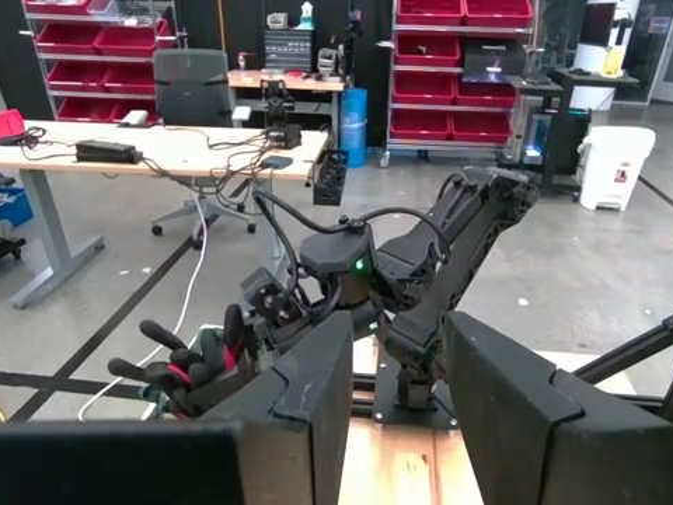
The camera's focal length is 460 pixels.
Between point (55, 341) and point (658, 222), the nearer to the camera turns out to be point (55, 341).
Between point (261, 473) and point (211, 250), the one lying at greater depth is point (211, 250).
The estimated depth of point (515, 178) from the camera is 0.6m.
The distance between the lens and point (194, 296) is 2.5m.
